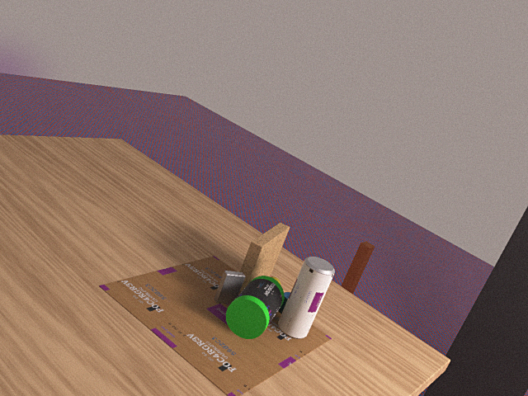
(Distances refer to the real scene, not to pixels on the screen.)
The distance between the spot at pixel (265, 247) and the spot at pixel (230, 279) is 8.5 cm.
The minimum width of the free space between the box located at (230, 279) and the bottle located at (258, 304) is 0.7 cm.
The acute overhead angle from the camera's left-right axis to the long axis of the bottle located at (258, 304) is 72 degrees.
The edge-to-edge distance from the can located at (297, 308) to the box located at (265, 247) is 7.7 cm.
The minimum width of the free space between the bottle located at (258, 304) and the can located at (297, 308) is 0.7 cm.
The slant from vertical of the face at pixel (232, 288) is 0 degrees.
